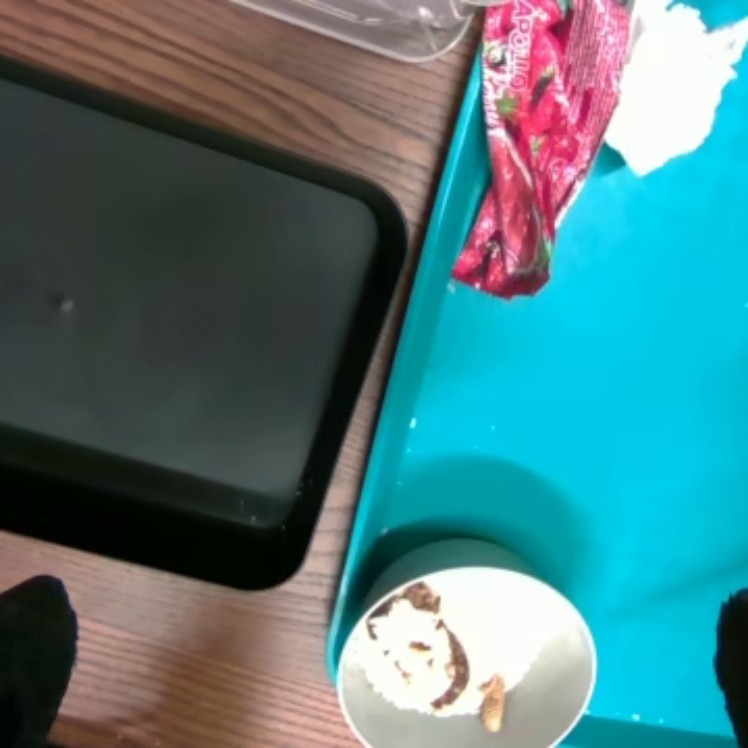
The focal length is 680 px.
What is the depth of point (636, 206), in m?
0.301
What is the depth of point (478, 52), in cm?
26.1
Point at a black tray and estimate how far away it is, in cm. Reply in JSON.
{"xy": [61, 287], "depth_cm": 29.5}
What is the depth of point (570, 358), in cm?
32.0
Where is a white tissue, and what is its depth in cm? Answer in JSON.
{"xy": [684, 59], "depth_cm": 25.2}
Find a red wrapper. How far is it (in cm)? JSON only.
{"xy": [555, 40], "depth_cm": 25.3}
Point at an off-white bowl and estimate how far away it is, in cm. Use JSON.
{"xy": [468, 568], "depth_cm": 30.8}
